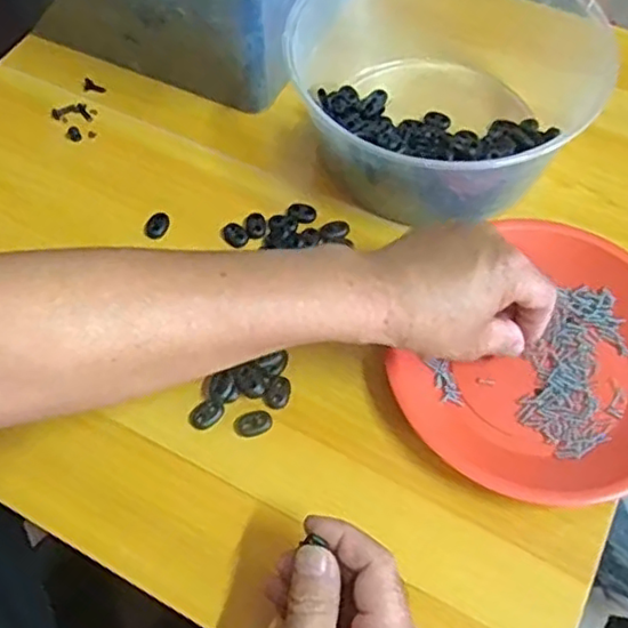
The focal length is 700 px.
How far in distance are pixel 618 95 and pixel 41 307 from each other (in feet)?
1.628

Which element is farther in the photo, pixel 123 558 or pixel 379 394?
pixel 379 394

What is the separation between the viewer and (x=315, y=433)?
17.79 inches

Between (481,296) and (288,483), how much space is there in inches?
6.64

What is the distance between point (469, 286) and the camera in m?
0.379

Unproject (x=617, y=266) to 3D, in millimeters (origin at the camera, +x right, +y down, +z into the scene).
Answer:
(209, -33, 480)

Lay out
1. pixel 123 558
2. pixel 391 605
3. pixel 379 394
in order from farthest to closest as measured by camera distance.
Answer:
pixel 379 394, pixel 123 558, pixel 391 605

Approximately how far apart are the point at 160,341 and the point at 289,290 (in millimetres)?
67

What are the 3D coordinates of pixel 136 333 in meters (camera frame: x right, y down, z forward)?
(-0.081, 0.009, 0.320)

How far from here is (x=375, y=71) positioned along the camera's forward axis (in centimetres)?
60.5

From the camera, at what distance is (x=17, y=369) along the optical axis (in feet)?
0.988

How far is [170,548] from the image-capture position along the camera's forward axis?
1.377ft

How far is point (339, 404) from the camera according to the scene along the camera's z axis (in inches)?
18.07

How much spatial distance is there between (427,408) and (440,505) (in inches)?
2.37

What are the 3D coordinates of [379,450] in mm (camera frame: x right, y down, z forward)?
(41, 86, 444)

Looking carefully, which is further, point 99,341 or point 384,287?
point 384,287

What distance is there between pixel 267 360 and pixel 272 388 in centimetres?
2.0

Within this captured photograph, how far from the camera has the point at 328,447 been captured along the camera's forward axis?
17.62 inches

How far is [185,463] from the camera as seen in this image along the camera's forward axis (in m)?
0.443

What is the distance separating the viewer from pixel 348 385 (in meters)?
0.467

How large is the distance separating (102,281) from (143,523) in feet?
0.568

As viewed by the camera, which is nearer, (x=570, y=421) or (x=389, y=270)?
(x=389, y=270)

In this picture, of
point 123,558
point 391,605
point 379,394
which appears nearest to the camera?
point 391,605
